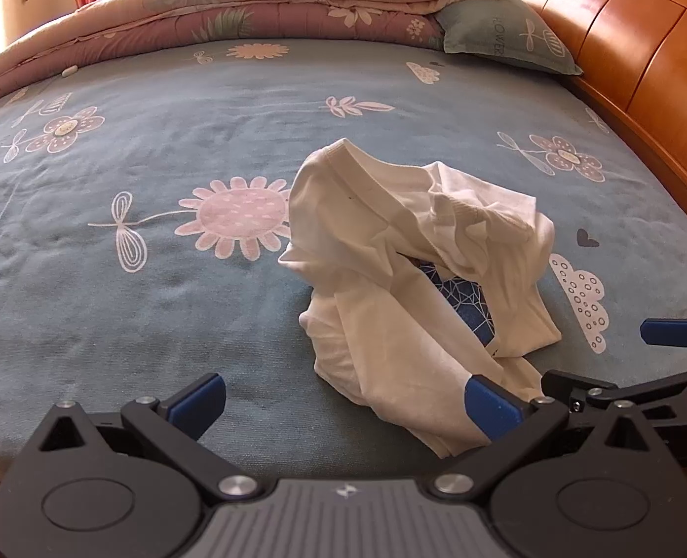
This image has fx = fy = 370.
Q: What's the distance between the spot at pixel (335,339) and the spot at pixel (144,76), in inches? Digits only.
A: 30.7
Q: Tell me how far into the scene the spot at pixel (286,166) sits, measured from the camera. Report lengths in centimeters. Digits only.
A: 45.3
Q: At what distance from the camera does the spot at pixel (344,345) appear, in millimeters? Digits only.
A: 259
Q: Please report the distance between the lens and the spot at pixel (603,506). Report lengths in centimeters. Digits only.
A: 4.3
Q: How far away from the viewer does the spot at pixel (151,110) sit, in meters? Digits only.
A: 0.538
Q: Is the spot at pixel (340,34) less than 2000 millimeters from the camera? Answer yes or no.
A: Yes
